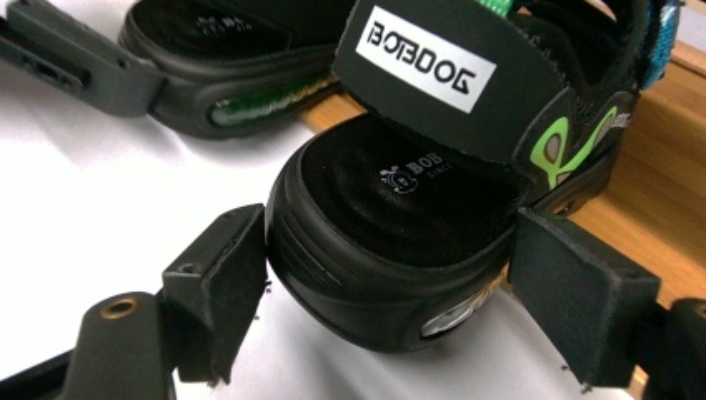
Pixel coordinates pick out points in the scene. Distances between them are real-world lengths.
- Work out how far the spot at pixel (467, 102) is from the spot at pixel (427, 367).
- about 9.0 centimeters
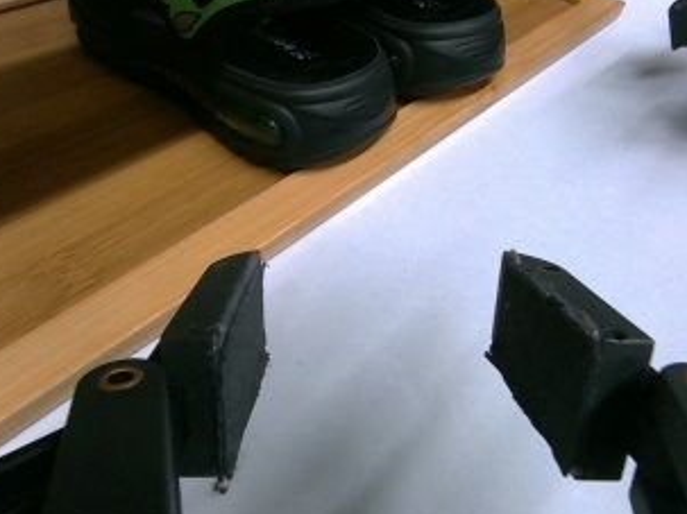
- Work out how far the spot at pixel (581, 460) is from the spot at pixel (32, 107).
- about 22.9 centimeters
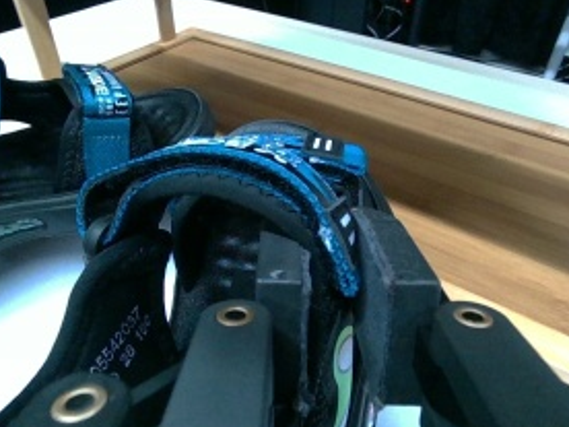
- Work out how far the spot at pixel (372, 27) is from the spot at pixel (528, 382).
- about 199.8 centimeters
